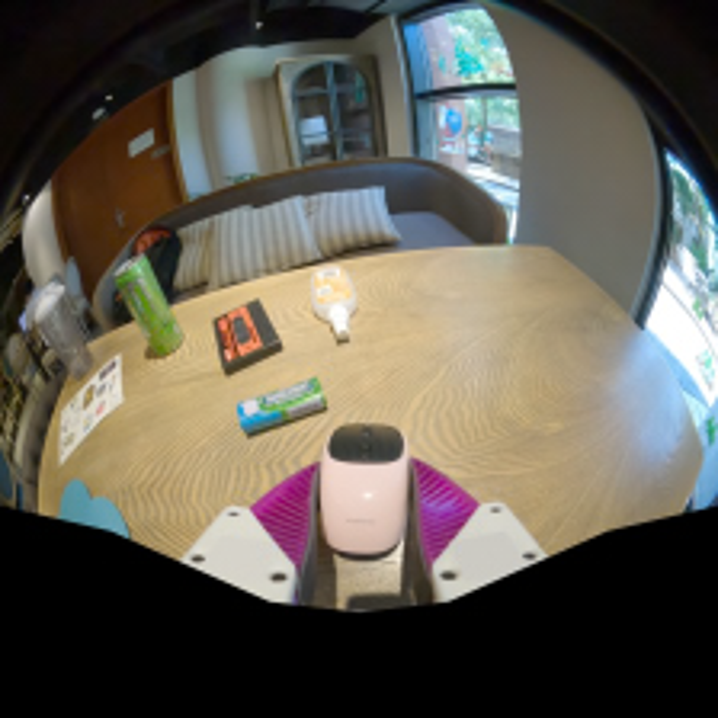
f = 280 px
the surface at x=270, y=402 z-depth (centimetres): 25
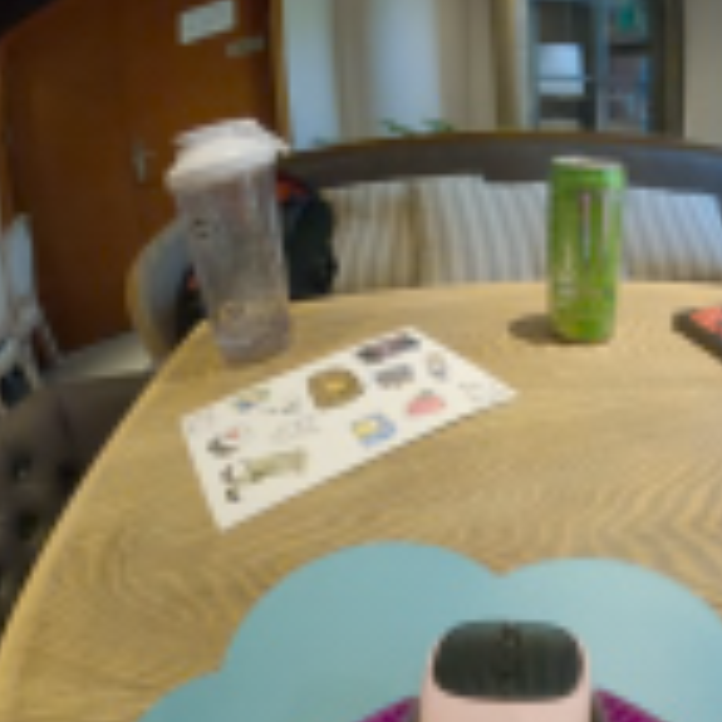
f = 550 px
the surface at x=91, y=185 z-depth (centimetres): 288
